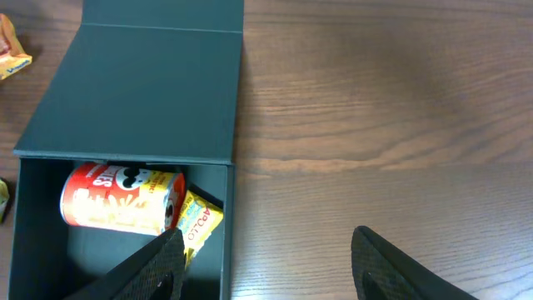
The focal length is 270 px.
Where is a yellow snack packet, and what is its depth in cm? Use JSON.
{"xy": [15, 59], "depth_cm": 30.8}
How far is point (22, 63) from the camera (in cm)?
31.7
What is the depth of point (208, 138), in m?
0.264
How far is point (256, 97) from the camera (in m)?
0.341
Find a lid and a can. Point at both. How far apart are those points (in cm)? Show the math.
Lid: pixel (137, 104), depth ≈ 28.0 cm
Can: pixel (119, 198), depth ≈ 25.9 cm
Difference across the image ≈ 9.4 cm
Depth difference = 28.0 - 25.9 = 2.1 cm
Straight-line distance = sqrt(difference across the image^2 + depth difference^2) = sqrt(9.4^2 + 2.1^2) = 9.6 cm
